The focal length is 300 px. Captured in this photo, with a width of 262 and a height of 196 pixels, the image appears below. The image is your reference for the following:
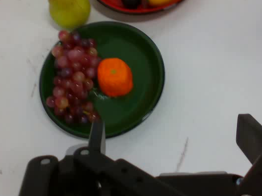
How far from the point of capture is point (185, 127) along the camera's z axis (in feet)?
1.665

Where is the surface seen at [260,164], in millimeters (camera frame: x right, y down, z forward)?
(48, 25, 115)

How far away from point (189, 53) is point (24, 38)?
0.335 meters

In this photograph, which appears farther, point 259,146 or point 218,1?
point 218,1

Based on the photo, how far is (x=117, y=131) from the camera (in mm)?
493

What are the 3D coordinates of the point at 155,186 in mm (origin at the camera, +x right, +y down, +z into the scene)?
(8, 30, 102)

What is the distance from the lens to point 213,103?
1.695 ft

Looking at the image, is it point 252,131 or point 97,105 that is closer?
point 252,131

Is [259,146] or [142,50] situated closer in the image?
[259,146]

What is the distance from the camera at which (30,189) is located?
109 millimetres

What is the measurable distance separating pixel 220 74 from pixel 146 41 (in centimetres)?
14.3

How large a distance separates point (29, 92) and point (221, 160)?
363 millimetres

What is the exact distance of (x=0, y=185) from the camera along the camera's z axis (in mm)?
511

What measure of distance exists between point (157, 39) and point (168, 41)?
22 millimetres

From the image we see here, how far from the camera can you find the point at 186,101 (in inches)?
20.59

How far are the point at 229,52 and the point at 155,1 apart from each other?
16.5 centimetres

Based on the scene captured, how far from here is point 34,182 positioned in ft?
0.371

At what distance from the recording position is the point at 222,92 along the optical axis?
0.521 m

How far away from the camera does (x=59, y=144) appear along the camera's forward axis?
52.3 cm

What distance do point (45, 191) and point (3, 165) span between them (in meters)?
0.464

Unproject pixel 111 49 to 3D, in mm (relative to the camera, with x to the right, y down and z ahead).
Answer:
(-37, -93, 565)
